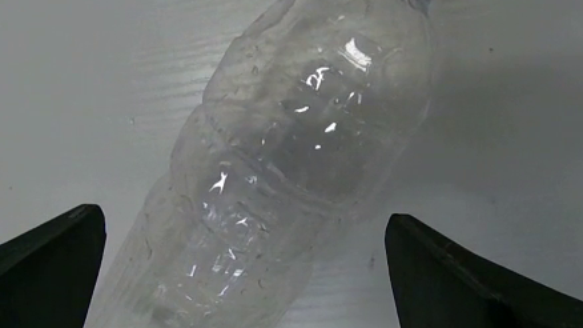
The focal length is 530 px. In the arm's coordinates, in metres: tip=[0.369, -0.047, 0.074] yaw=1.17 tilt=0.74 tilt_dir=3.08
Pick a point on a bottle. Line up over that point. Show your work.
Bottle: at (314, 102)
Where the gripper would land: (255, 211)
Error right in the picture ~ 0.017 m
Error up in the picture ~ 0.033 m
Picture right, in the arm's axes = (cos(yaw), sin(yaw)) = (cos(1.17), sin(1.17)) = (0.390, 0.921)
Picture up, in the arm's axes = (-sin(yaw), cos(yaw)) = (-0.921, 0.390)
Move = error right * picture right + error up * picture up = 0.017 * (0.390, 0.921) + 0.033 * (-0.921, 0.390) = (-0.024, 0.029) m
New position = tip + move = (0.369, -0.047) + (-0.024, 0.029) = (0.345, -0.018) m
Distance to move = sqrt((-0.024)**2 + 0.029**2) = 0.038 m
Lined up to begin with (within 0.02 m)? 0.038 >= 0.02, so no
